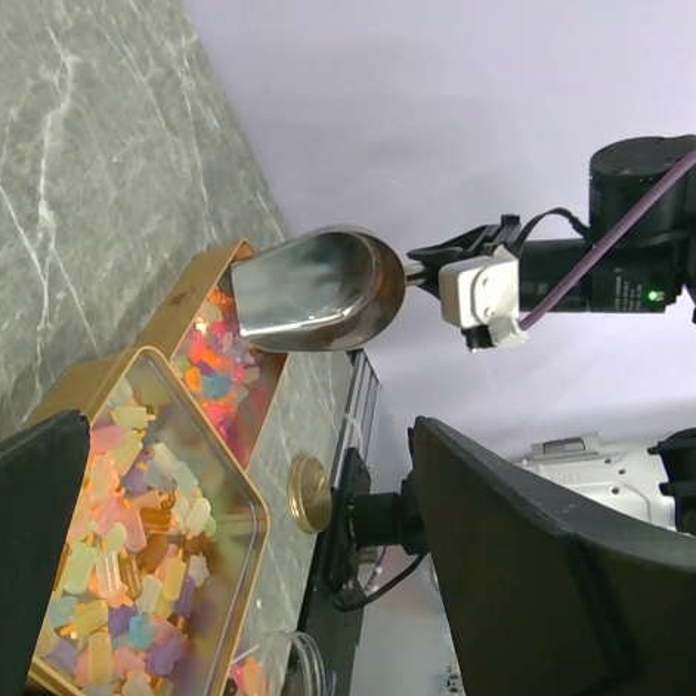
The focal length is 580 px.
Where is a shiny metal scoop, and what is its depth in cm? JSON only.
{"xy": [321, 291], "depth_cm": 51.8}
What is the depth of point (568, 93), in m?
0.63
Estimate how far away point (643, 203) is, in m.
0.36
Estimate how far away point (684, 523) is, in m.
0.51
